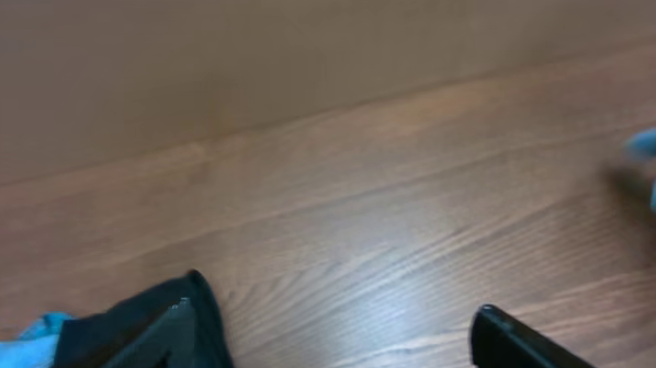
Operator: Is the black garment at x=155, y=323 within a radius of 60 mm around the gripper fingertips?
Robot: Yes
